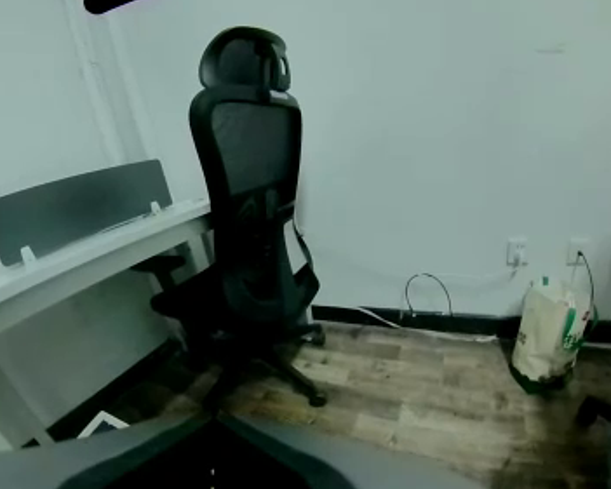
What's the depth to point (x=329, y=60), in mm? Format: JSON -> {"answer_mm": 971}
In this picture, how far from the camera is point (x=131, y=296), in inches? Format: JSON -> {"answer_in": 40.6}
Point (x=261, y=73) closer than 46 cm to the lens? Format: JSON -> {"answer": false}
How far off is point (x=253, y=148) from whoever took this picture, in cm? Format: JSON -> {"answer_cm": 68.4}
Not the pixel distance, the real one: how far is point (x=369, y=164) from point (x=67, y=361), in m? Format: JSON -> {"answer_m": 1.455}
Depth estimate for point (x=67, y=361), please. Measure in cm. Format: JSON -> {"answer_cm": 70.1}
